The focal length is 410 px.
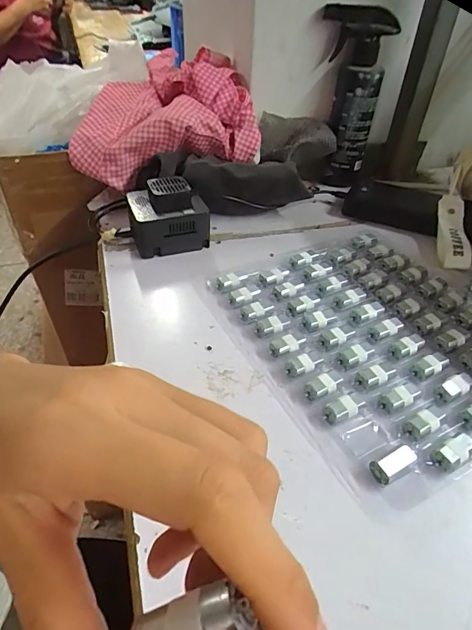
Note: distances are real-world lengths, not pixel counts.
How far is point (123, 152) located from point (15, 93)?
0.227 metres

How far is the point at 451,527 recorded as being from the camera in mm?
242

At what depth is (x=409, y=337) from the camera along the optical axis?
346 millimetres

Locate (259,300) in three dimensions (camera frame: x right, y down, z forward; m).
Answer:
(0.021, -0.013, 0.373)

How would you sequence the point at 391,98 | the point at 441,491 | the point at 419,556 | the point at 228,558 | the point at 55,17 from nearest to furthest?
the point at 228,558 → the point at 419,556 → the point at 441,491 → the point at 391,98 → the point at 55,17

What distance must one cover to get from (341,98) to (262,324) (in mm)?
363

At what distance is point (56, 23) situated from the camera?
1774mm

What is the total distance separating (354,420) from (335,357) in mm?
57

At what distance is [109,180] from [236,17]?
0.970 feet

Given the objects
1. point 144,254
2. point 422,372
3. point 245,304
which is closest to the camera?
point 422,372

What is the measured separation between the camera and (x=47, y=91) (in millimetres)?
564

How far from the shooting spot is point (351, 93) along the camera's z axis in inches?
20.41

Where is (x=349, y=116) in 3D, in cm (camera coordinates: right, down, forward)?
(14.4, -25.4, 53.2)

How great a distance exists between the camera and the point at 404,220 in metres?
0.499

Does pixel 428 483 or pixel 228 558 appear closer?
pixel 228 558

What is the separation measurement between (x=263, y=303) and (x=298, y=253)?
95 millimetres

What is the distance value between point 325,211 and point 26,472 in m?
0.499

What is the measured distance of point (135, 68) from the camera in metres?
0.611

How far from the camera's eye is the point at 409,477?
10.13 inches

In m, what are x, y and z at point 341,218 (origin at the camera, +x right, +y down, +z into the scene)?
(0.132, -0.120, 0.520)

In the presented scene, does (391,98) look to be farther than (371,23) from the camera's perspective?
Yes

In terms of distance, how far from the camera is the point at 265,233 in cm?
48.9

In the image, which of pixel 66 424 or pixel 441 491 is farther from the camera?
pixel 441 491
